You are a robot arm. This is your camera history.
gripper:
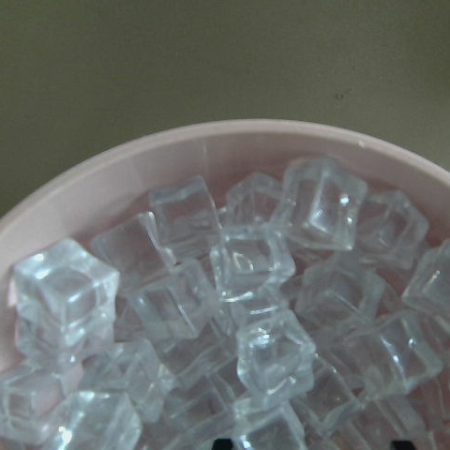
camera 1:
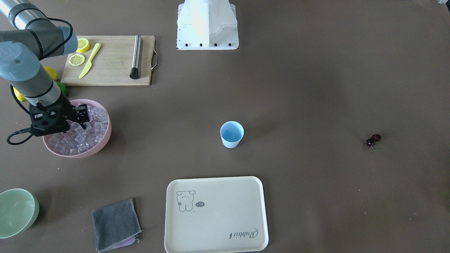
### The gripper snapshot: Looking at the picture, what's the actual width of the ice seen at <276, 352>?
3.0 cm

